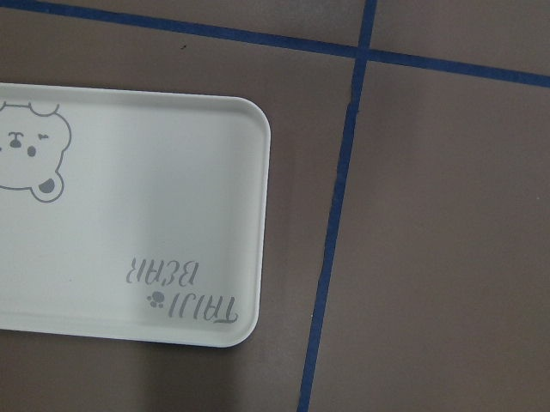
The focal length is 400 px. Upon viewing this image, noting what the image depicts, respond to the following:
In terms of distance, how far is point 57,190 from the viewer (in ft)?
1.192

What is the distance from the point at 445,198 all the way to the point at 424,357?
147 mm

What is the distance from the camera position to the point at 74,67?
359 millimetres

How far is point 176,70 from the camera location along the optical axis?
0.357 metres

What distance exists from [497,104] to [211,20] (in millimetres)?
265

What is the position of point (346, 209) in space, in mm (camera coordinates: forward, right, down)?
(360, 64, 5)

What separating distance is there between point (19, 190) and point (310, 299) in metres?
0.285

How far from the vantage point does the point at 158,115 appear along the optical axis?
358mm

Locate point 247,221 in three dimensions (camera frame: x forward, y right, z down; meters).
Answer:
(0.360, -0.026, 0.015)

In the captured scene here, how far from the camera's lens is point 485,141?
35.4 centimetres

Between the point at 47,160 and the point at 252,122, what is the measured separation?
19.0 cm

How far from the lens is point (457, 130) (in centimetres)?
35.4

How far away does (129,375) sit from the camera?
0.370m

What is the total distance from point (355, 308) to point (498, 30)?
279 millimetres

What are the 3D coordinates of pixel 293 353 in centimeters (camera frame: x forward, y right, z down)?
(36.6, 1.6, 13.7)

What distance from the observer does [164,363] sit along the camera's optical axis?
14.51 inches

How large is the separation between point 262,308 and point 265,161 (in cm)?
13.5

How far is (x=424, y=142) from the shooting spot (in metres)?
0.355
